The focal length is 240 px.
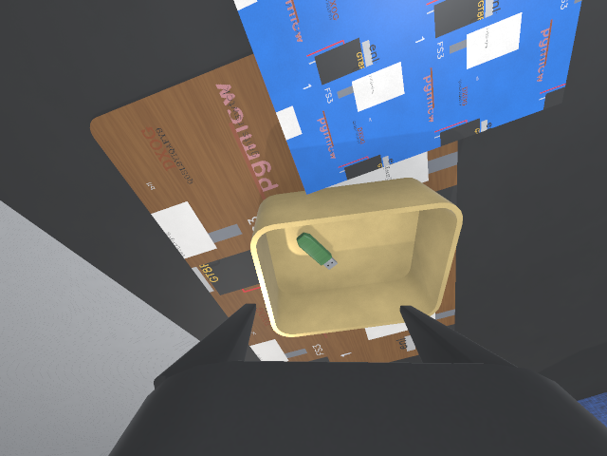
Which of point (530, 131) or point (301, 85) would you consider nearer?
point (301, 85)

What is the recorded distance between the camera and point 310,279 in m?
0.27

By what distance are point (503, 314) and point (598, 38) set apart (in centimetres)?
31.9

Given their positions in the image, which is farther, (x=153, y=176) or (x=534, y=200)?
(x=534, y=200)

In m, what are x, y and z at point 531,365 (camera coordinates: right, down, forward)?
(0.403, 0.242, 0.415)

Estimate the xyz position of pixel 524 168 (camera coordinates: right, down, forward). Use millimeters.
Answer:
(213, -57, 227)

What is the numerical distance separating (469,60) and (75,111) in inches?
11.39

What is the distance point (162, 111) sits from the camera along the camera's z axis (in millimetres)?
180

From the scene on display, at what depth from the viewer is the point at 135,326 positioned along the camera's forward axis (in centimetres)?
164.0

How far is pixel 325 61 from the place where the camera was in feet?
0.51

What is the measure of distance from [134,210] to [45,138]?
3.10 inches

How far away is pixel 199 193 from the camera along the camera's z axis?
215 millimetres

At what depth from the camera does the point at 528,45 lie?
159mm

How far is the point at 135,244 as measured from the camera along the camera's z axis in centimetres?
24.0

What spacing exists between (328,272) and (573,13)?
0.27 meters

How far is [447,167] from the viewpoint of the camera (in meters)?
0.22

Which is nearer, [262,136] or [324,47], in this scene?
[324,47]
